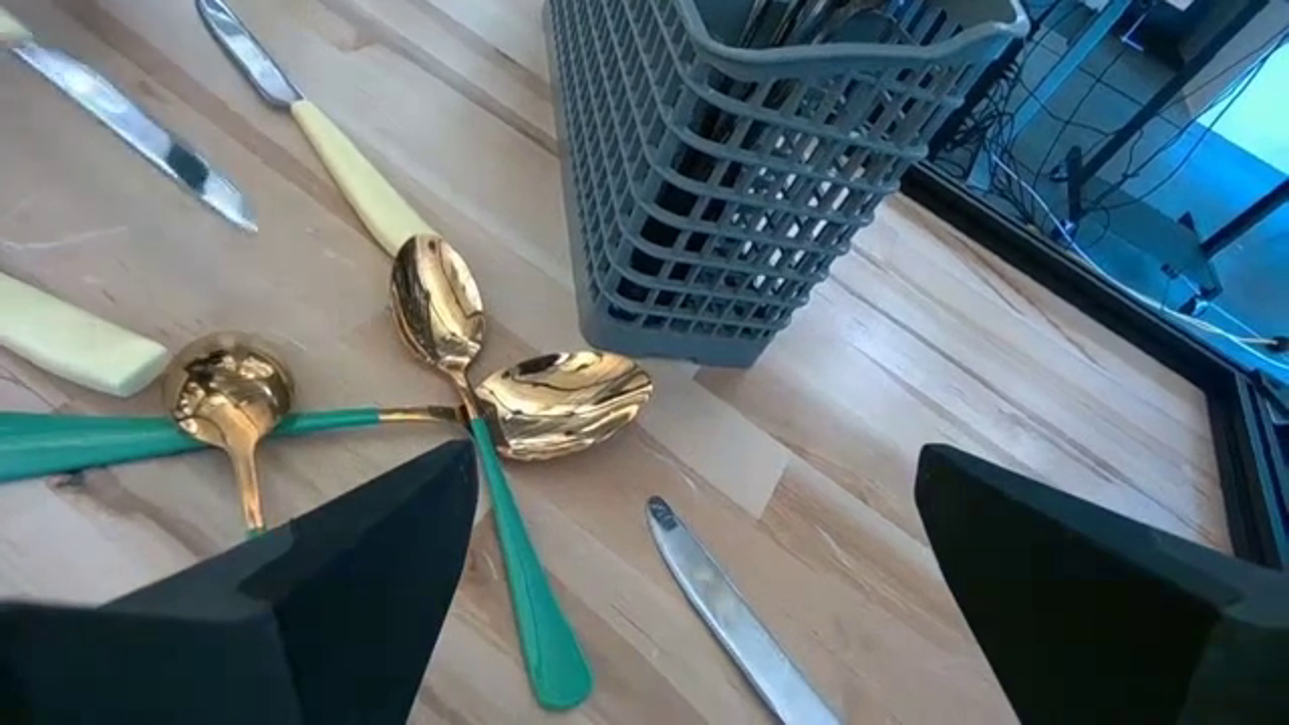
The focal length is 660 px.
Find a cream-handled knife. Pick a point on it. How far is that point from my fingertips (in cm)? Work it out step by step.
Where the fingertips would meet: pixel (705, 469), depth ≈ 10.9 cm
Cream-handled knife: pixel (61, 339), depth ≈ 18.9 cm
Forward = object depth − fingertip depth = 18.9 − 10.9 = 8.0 cm
Right of the fingertips ≈ -17.9 cm
Down from the fingertips ≈ -2.4 cm
Straight-line distance = √(forward² + right² + down²) = √(8.0² + (-17.9)² + (-2.4)²) = 19.8 cm
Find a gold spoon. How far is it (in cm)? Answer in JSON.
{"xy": [230, 389], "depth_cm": 20.0}
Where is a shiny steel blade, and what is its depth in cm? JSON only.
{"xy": [790, 695], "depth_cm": 20.8}
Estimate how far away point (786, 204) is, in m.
0.22
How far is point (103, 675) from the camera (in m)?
0.04
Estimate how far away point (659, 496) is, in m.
0.24
